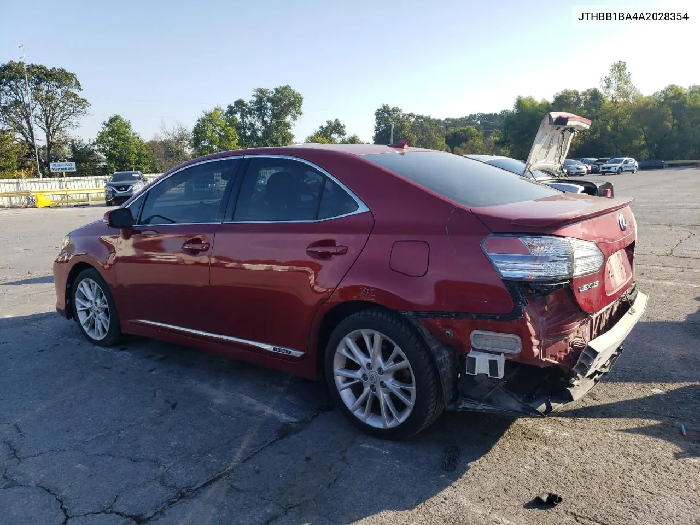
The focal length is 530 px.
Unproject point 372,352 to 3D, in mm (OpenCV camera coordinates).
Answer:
(131, 533, 3143)

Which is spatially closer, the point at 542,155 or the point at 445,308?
the point at 445,308

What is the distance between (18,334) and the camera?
5.48 m

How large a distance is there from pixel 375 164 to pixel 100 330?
3.25m

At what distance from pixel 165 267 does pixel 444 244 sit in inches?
94.7

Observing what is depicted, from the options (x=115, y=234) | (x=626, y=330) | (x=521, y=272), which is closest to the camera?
(x=521, y=272)

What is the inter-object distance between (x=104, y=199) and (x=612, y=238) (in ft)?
114

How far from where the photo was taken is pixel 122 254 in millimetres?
4602

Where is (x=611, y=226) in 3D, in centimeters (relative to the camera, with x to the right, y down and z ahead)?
(158, -22, 321)

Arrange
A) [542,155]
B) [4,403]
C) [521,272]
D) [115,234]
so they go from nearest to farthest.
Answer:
1. [521,272]
2. [4,403]
3. [115,234]
4. [542,155]

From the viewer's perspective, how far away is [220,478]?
2.85 m

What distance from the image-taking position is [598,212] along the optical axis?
308 centimetres

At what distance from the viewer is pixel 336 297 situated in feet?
10.5

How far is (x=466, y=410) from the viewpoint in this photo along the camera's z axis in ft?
9.62

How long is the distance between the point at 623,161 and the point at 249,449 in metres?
56.6

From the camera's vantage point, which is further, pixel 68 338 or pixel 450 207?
pixel 68 338

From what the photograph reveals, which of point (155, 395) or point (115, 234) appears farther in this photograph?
point (115, 234)

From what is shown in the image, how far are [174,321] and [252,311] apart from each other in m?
0.94

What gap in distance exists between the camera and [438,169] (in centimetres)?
359

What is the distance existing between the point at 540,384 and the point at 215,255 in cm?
234

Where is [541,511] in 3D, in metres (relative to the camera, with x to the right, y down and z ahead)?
(0.90, 1.17, 2.50)

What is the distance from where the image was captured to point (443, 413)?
11.5 feet

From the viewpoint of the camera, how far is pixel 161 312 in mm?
4359
